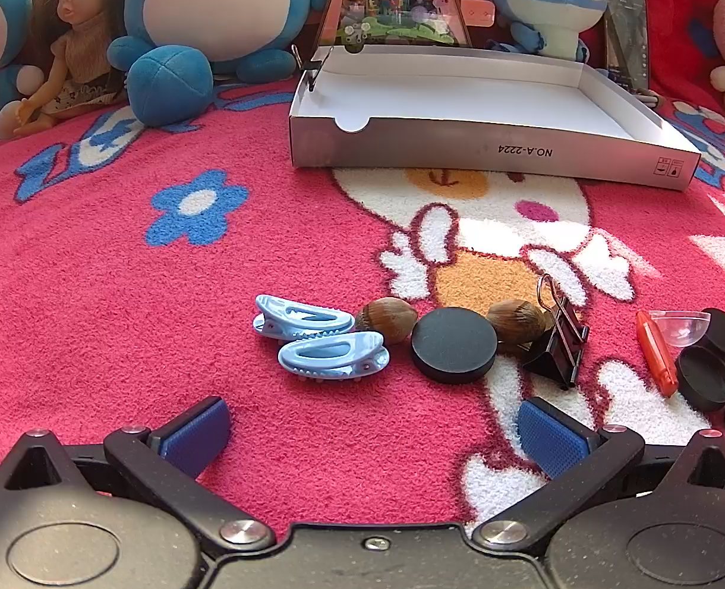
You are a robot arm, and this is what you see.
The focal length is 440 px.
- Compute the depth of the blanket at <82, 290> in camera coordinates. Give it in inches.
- 7.7 inches.
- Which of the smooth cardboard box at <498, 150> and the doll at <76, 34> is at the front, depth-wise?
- The smooth cardboard box.
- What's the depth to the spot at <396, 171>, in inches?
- 10.6 inches.
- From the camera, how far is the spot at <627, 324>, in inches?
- 7.1 inches.
